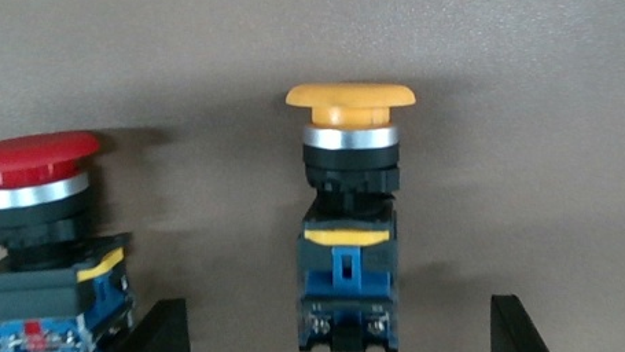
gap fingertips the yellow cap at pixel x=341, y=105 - 6.3 cm
